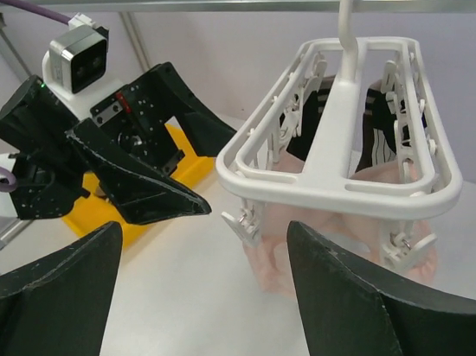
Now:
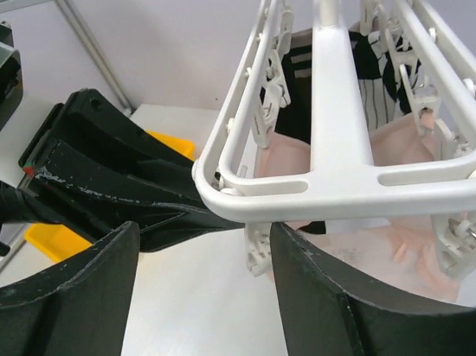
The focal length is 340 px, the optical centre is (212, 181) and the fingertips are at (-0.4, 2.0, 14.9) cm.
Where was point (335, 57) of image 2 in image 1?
[344, 104]
